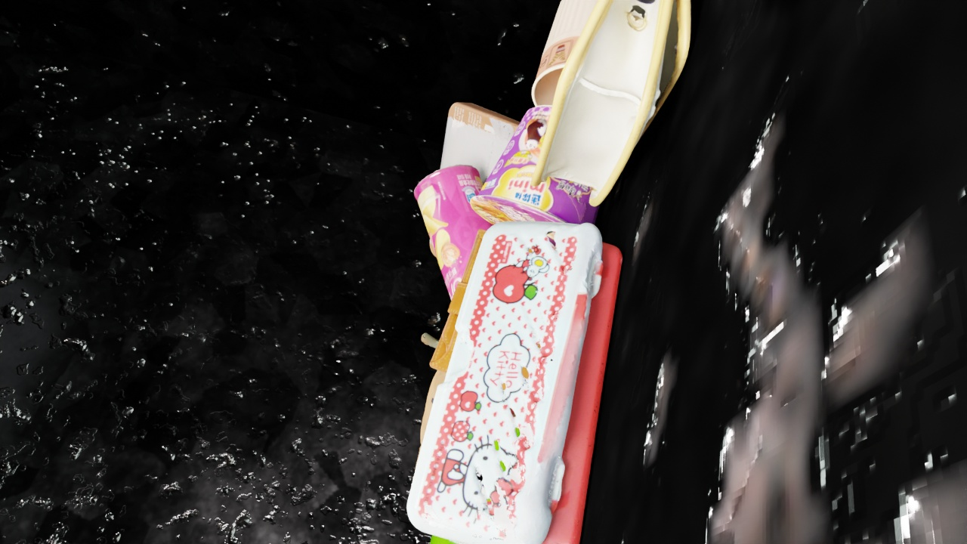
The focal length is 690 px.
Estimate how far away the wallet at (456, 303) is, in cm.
58.9
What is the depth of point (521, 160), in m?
0.544
